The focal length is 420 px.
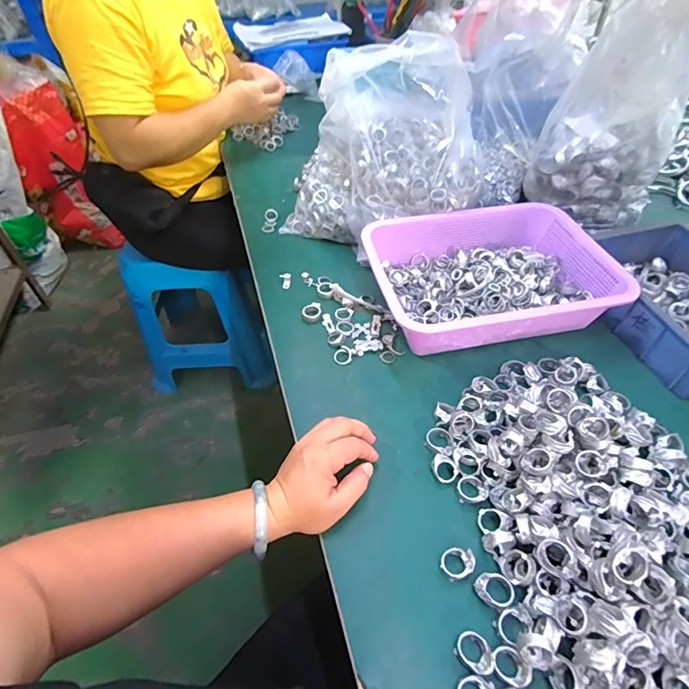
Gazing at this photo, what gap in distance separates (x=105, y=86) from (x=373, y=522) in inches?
31.85

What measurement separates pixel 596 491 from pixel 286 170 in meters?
0.766

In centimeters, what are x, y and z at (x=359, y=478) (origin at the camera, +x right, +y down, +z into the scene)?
(1.4, 12.6, 39.7)

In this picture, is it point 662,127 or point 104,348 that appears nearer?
point 662,127

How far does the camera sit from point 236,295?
117.5 cm

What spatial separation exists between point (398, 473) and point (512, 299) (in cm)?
27.5

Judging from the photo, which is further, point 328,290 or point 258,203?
point 258,203

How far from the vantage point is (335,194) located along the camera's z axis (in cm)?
66.4

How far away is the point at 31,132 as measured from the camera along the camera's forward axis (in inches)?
60.69

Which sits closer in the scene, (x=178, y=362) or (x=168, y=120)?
(x=168, y=120)

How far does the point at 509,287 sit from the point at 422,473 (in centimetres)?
27.9

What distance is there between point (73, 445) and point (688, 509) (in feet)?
4.737

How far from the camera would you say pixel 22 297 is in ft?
5.267

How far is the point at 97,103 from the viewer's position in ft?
2.350

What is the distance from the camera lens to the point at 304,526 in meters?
0.376

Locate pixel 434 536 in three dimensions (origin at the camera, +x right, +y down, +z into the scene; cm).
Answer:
(8.2, 17.4, 38.3)

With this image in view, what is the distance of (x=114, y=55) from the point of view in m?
0.706

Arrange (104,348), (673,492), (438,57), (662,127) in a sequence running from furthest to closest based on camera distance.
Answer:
(104,348) → (662,127) → (438,57) → (673,492)

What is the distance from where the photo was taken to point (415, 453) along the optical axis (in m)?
0.441

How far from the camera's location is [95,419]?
1317mm

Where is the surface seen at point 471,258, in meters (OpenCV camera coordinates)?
(0.185, -0.126, 0.612)

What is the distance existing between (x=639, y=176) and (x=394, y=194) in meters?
0.349

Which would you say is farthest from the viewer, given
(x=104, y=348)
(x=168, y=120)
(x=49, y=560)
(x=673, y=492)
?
(x=104, y=348)
